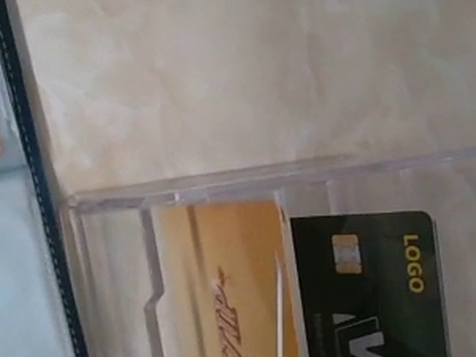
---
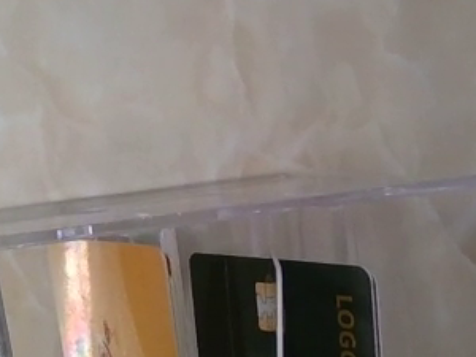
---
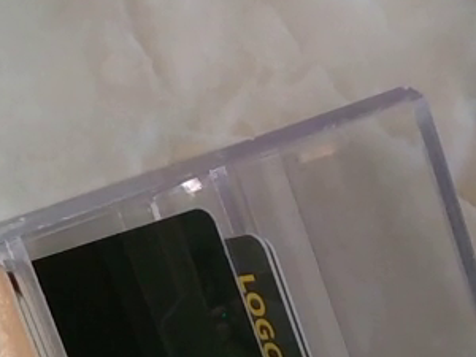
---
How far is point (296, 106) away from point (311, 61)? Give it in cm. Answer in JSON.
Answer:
{"answer_cm": 1.3}
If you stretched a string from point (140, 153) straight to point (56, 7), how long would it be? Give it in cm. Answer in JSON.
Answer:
{"answer_cm": 3.9}
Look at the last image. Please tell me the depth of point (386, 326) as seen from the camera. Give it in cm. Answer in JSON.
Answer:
{"answer_cm": 16.0}
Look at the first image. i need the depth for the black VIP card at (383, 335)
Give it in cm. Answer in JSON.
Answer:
{"answer_cm": 16.1}
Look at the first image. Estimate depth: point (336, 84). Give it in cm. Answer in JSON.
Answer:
{"answer_cm": 21.6}
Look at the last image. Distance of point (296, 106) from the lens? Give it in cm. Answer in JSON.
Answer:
{"answer_cm": 15.9}
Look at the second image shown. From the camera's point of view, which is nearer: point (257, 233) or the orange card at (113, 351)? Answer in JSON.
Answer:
{"answer": "orange card at (113, 351)"}
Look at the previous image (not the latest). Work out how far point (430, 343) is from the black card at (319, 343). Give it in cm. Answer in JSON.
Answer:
{"answer_cm": 9.0}
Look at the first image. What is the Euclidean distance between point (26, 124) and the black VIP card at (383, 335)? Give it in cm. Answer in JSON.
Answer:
{"answer_cm": 11.7}
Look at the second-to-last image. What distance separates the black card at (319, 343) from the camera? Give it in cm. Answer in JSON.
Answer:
{"answer_cm": 12.0}
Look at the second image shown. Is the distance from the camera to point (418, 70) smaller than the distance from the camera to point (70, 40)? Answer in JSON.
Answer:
{"answer": false}
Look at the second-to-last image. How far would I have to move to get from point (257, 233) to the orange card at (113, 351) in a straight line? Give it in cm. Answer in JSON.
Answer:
{"answer_cm": 5.9}
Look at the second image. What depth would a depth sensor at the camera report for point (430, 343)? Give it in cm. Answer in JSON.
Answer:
{"answer_cm": 19.5}
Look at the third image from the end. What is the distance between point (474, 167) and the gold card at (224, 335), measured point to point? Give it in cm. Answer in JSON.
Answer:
{"answer_cm": 12.1}
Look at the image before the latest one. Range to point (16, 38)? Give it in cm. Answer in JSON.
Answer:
{"answer_cm": 16.0}
